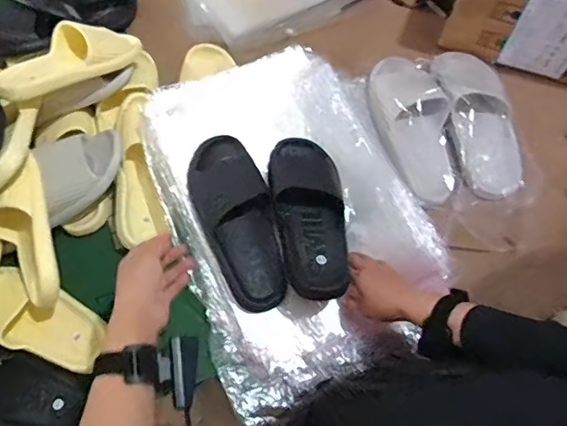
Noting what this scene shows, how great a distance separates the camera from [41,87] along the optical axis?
708mm

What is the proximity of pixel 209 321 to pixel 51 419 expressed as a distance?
246 millimetres

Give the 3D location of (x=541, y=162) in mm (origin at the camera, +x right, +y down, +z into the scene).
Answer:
(398, -78, 796)

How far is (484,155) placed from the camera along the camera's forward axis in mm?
784

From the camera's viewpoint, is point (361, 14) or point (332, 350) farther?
point (361, 14)

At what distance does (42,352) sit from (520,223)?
719 millimetres

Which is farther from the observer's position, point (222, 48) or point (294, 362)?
point (222, 48)

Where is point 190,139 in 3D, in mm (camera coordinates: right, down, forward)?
(-140, -109, 756)

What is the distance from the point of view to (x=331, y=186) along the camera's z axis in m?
0.718

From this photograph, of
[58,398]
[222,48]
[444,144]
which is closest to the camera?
[58,398]

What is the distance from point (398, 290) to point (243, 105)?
0.371 metres

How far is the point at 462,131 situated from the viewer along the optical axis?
2.593ft

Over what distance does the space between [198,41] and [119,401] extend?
0.694 m

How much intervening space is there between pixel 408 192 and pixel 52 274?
0.506 meters

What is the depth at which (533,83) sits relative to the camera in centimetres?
85.9

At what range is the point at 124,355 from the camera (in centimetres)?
46.1

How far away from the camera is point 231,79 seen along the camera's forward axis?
2.738ft

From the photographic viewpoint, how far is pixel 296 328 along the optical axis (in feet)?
2.312

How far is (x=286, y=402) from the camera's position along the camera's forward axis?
706mm

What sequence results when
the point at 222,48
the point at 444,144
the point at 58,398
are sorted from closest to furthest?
the point at 58,398 < the point at 444,144 < the point at 222,48

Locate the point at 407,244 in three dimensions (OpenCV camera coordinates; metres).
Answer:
(0.176, 0.045, 0.728)

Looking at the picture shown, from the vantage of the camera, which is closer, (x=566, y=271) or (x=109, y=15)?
(x=566, y=271)

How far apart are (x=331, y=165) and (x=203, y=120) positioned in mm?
208
